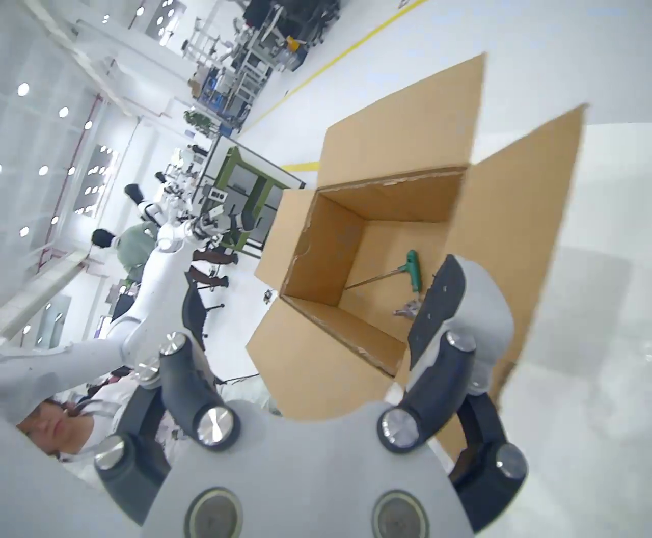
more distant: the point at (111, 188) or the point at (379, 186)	the point at (111, 188)
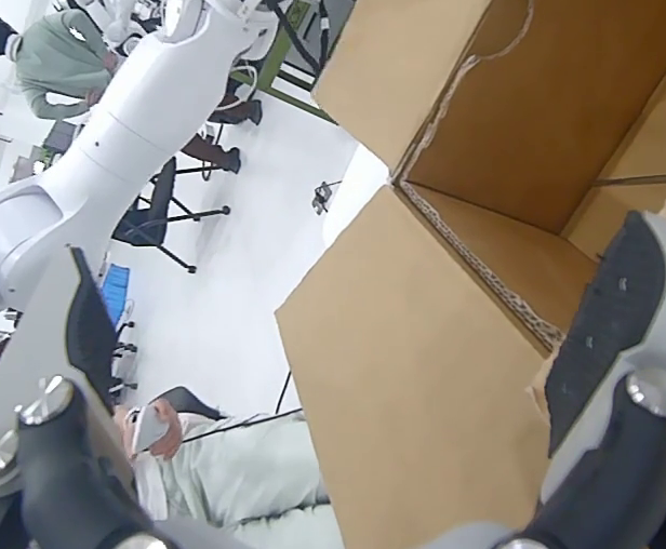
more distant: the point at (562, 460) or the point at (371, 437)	the point at (371, 437)
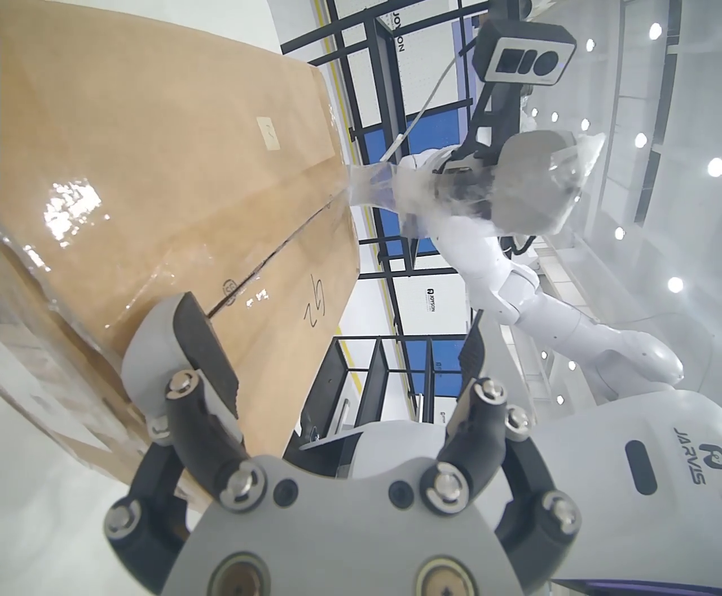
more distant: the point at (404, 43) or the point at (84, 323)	the point at (404, 43)
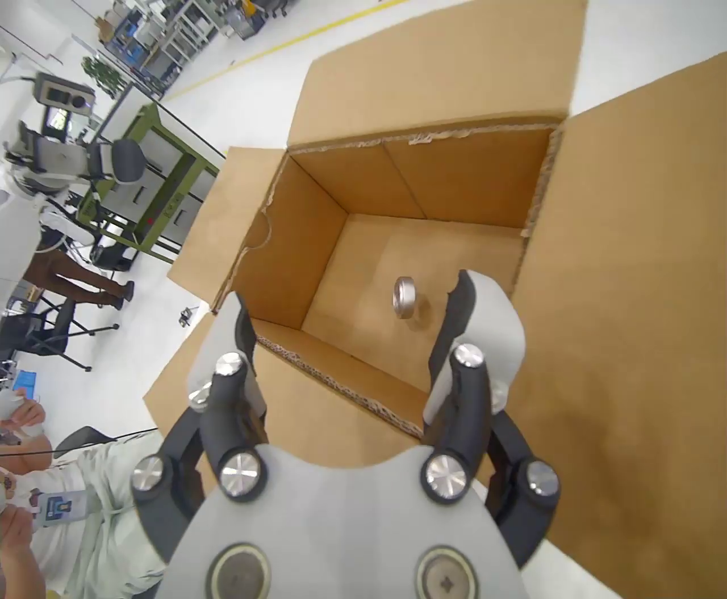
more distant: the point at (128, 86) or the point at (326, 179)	the point at (128, 86)
